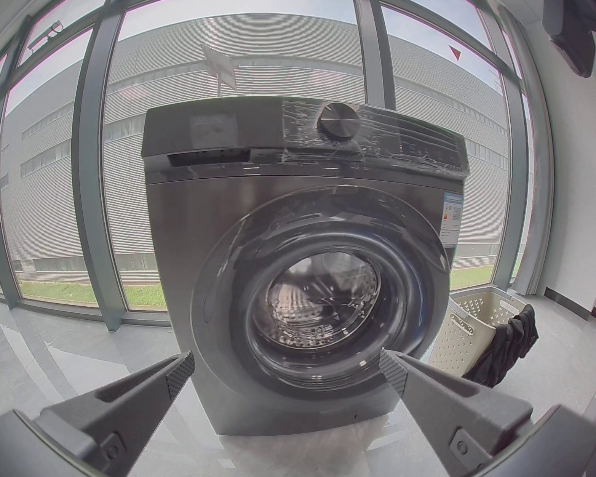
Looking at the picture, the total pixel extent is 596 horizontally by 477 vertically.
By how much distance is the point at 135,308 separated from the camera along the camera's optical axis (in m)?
0.919

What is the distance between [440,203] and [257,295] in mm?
371

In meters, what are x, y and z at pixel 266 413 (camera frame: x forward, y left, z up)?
(0.386, 0.074, -0.447)

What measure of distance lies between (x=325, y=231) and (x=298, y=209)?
0.051 metres

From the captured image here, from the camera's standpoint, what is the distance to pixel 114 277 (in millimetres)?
838

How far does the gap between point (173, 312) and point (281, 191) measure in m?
0.276

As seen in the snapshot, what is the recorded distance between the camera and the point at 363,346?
403mm

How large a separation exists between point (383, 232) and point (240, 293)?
0.234m

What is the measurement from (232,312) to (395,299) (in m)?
0.300

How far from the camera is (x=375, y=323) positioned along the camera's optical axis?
406mm

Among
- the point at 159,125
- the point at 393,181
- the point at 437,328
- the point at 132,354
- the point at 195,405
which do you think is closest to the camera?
the point at 159,125

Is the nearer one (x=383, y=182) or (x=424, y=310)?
(x=383, y=182)

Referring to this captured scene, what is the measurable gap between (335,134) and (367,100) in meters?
0.877

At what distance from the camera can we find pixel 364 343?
1.338 ft

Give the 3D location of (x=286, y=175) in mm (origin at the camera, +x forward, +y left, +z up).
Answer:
(273, 16, 89)

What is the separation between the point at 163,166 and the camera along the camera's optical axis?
0.241 meters

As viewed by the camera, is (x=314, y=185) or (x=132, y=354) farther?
(x=132, y=354)

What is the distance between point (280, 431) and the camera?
421 millimetres

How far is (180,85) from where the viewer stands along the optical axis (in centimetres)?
72.7

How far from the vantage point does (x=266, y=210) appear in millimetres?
251

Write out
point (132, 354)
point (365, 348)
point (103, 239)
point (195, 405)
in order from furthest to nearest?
point (103, 239), point (132, 354), point (195, 405), point (365, 348)

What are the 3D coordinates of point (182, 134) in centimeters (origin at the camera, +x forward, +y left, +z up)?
(23.3, 15.7, 14.9)

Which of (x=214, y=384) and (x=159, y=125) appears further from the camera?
(x=214, y=384)
